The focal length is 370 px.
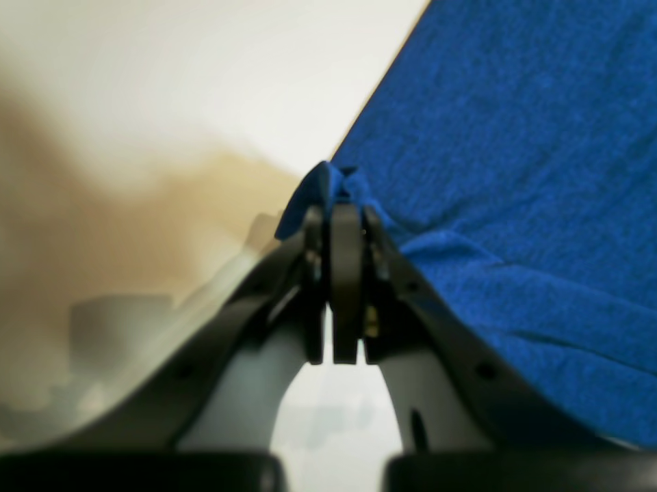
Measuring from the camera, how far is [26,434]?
0.608 feet

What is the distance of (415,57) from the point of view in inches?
7.80

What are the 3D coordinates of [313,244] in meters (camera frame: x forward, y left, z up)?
(0.101, 0.004, 0.000)

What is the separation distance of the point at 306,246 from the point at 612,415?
0.613 ft

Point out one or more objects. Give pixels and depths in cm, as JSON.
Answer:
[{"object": "blue fabric", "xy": [579, 171], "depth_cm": 18.9}]

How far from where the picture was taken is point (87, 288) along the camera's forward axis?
191 millimetres

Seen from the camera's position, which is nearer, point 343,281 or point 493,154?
point 343,281

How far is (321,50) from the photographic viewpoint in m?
0.202

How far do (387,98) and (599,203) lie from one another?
12.3 centimetres

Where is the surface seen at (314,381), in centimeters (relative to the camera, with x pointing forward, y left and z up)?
(18.5, 0.7, -6.8)

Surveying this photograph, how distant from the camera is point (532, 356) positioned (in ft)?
0.594

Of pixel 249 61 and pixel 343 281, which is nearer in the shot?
pixel 343 281

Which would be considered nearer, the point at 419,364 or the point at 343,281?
the point at 419,364

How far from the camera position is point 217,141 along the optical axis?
0.199m

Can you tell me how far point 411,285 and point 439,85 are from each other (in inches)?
5.89

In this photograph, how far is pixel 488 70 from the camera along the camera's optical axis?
196mm

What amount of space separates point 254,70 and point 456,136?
113 mm

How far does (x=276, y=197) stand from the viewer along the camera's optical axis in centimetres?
19.4
